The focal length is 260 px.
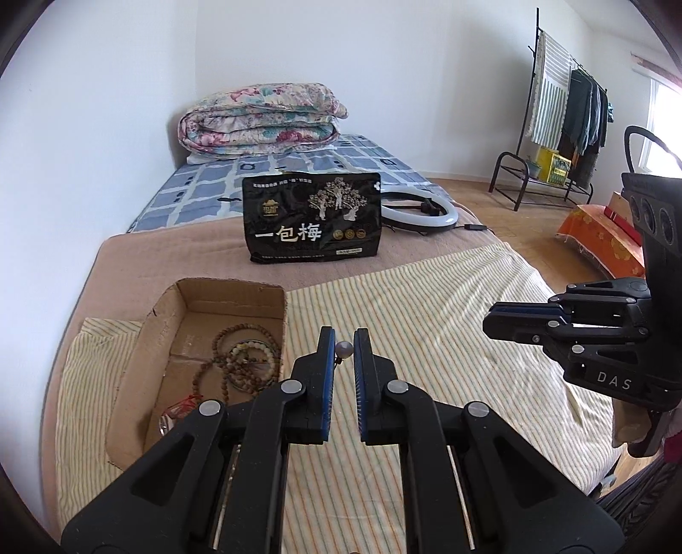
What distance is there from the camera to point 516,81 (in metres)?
1.397

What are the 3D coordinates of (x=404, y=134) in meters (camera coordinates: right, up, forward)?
(0.436, 0.932, 1.622)

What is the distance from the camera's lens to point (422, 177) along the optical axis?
0.924 metres

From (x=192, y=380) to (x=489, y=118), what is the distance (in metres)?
2.341

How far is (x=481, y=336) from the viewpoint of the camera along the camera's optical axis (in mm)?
346

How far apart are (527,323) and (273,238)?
0.386 m

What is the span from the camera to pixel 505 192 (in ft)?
5.963

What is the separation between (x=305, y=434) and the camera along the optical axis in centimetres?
6.6

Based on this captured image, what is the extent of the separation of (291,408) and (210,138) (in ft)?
3.759

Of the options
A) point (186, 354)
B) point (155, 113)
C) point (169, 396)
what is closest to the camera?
point (169, 396)

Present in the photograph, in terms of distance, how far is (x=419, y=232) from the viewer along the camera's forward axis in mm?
559

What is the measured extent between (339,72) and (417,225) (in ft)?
4.310

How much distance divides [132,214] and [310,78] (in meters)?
1.245

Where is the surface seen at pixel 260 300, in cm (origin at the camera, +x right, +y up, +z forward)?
(-10.7, -4.1, 33.3)

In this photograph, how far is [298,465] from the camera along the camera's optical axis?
0.206 metres

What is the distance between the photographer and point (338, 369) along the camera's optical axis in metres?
0.301

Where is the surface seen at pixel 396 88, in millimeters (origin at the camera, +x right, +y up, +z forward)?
(352, 1171, 1391)

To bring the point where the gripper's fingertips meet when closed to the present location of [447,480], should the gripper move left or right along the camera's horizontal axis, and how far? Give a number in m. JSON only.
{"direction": "right", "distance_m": 0.024}

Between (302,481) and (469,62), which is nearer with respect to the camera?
(302,481)

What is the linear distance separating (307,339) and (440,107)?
1.877 m

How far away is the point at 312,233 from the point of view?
0.442 meters

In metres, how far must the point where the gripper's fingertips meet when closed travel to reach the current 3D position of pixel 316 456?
0.179

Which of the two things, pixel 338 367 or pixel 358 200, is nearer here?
pixel 338 367

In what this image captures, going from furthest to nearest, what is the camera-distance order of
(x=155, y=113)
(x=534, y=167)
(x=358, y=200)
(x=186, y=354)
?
(x=534, y=167) > (x=155, y=113) > (x=358, y=200) > (x=186, y=354)

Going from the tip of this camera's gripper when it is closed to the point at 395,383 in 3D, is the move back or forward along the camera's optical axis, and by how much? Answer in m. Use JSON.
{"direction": "back", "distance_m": 0.051}

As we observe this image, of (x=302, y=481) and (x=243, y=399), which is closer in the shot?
(x=302, y=481)

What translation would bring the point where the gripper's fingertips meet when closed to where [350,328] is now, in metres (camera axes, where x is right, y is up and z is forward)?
(0.012, -0.046, 0.221)
